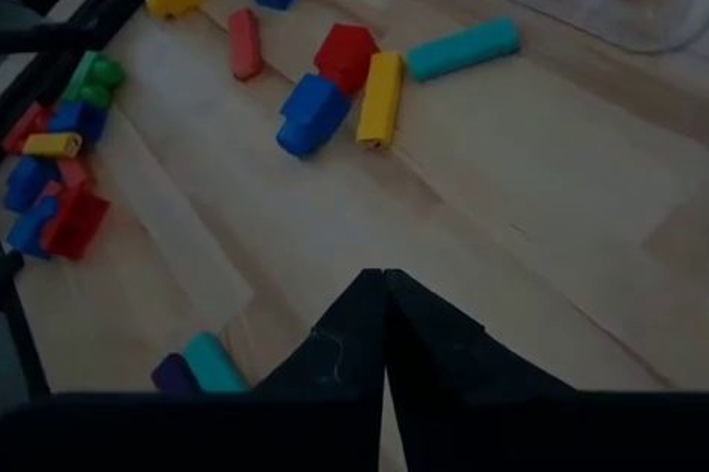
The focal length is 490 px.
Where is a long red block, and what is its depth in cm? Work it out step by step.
Position in the image: (32, 125)
Edge pixels: (5, 150), (50, 106)
Size in pixels = √((50 − 5)² + (150 − 106)²) = 63 px
Real size ≈ 6.8 cm
Depth = focal length × real size ÷ size in pixels = 490 × 6.8 ÷ 63 = 52.9 cm
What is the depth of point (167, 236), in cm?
42.0
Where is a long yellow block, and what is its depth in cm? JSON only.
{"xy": [385, 74], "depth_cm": 36.2}
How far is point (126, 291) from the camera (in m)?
0.416
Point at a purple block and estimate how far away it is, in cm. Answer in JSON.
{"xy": [173, 376], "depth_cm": 34.1}
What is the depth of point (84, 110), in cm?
50.5
